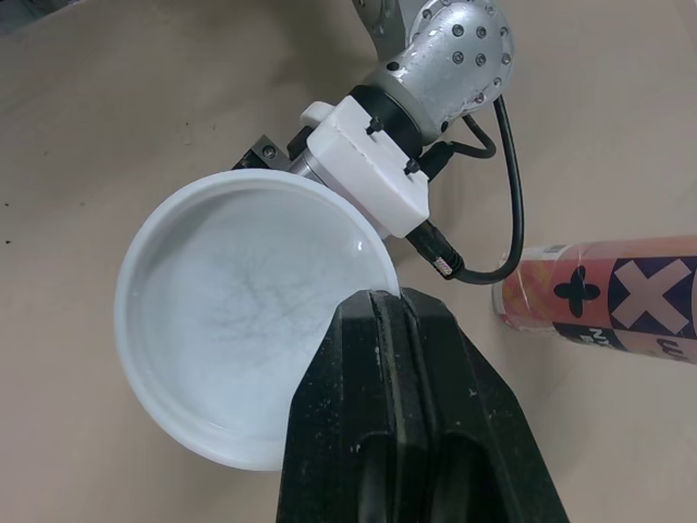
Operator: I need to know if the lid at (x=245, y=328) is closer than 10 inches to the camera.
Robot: yes
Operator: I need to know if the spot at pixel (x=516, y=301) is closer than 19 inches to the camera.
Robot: yes
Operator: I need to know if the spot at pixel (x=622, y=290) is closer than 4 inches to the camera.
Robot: no
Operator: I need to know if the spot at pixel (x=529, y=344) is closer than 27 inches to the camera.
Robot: yes
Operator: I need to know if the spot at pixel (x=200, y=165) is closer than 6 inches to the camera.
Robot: no
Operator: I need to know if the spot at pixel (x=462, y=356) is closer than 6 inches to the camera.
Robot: yes
